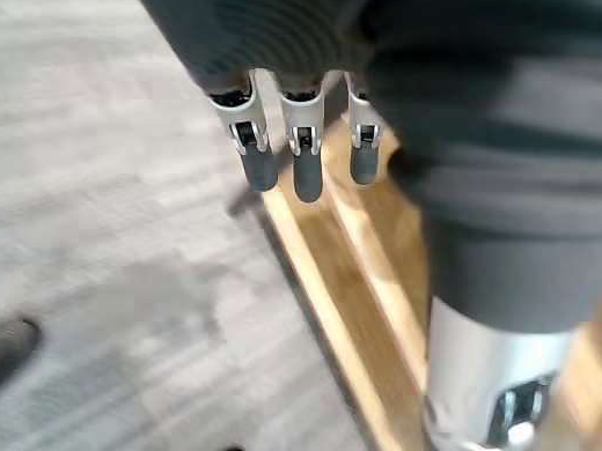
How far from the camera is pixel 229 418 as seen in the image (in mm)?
550

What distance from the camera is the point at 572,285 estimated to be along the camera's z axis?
0.170 feet

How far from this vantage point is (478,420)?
68 millimetres

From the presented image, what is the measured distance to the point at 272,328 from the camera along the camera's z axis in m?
0.621

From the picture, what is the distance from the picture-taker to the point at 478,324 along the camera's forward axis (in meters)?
0.060

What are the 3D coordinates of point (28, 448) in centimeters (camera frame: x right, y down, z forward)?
(-33.2, 27.3, 44.2)

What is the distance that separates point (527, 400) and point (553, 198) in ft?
0.134

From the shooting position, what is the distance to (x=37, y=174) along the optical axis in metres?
0.522

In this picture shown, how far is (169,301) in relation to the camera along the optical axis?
55.4 centimetres

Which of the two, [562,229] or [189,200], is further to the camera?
[189,200]

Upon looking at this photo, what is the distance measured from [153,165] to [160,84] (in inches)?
5.96

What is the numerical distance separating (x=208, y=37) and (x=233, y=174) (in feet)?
1.954

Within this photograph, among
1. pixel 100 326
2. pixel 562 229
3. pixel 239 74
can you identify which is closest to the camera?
pixel 562 229

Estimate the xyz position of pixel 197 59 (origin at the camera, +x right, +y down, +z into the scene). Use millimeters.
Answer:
(-23, -37, 81)

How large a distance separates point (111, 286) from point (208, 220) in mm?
175

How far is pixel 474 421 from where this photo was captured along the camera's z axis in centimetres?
6.8

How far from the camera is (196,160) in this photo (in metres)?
0.632

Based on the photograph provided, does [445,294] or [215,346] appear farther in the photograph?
[215,346]

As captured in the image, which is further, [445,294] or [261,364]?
[261,364]

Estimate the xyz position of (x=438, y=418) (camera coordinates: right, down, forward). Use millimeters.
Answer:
(31, 44, 76)

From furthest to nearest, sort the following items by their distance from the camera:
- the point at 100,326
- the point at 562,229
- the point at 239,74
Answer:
the point at 100,326, the point at 239,74, the point at 562,229

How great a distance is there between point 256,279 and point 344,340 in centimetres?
19.1
